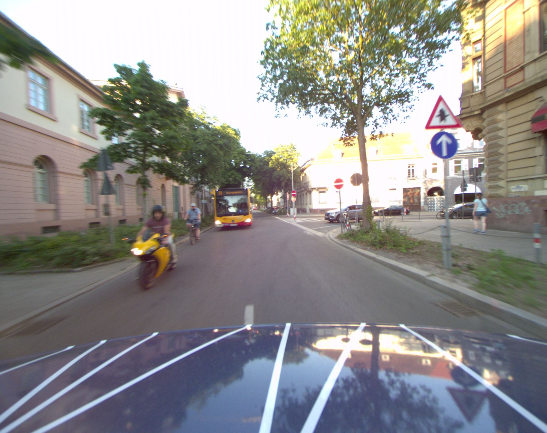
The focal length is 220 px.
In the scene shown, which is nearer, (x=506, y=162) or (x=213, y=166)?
(x=506, y=162)

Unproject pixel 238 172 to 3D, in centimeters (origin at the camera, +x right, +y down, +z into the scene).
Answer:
(-561, -748, 3758)

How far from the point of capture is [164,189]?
2582 cm

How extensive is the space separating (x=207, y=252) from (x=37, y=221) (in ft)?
31.8

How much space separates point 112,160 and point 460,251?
12530mm

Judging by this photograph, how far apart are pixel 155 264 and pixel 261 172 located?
113 ft

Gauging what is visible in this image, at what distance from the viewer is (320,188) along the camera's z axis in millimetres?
35892

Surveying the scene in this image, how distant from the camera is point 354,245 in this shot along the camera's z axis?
26.6 feet

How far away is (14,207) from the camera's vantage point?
10590mm

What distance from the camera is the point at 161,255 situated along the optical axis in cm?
502

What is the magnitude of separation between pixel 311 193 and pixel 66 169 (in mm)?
30119

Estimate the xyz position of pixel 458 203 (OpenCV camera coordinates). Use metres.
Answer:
(26.90, -1.81, 30.06)

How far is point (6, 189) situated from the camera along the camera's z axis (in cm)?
1028

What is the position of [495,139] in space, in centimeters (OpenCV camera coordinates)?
(867, -299, 793)

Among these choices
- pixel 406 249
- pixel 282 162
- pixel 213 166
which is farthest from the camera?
pixel 282 162

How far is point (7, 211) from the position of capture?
10268mm

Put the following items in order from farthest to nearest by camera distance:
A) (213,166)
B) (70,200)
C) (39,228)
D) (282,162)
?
1. (282,162)
2. (213,166)
3. (70,200)
4. (39,228)

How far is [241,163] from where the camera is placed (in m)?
34.9

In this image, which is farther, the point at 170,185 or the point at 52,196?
the point at 170,185

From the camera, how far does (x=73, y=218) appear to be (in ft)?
45.1

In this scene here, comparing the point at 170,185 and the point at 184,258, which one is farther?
the point at 170,185

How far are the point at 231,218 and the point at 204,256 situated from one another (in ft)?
24.2

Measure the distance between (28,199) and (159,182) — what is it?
40.2 ft
